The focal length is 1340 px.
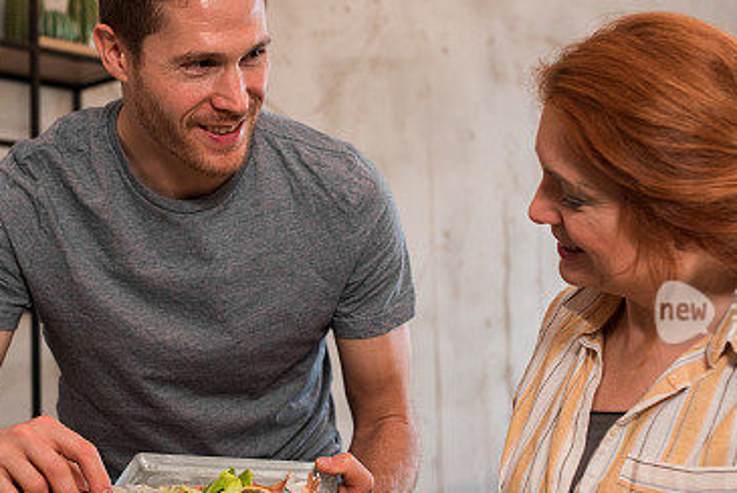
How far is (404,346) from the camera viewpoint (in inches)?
85.2

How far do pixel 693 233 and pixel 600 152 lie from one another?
134 millimetres

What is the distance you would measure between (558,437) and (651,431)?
0.16 meters

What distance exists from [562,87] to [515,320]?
11.6ft

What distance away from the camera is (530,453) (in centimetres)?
171

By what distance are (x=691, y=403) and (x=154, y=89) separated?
0.90m

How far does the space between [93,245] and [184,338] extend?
20 centimetres

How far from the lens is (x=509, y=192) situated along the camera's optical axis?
200 inches

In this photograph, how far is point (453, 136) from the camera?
15.8 ft

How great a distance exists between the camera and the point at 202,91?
6.31ft

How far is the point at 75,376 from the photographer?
205 cm

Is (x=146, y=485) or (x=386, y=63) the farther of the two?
(x=386, y=63)

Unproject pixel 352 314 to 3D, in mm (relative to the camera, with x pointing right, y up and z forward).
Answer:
(-26, -107, 2112)

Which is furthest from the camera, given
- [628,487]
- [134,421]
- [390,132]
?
[390,132]

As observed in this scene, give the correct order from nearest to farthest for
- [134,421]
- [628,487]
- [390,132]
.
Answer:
[628,487], [134,421], [390,132]

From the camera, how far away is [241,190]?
6.74 ft

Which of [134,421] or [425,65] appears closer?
[134,421]

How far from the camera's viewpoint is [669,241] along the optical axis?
1.52 m

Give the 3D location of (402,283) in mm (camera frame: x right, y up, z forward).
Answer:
(55, -61, 2174)

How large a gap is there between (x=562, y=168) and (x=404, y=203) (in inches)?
120

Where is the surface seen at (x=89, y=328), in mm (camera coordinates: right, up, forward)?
(-416, -122, 1978)

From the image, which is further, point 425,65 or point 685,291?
point 425,65

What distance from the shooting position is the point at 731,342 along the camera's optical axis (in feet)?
4.85
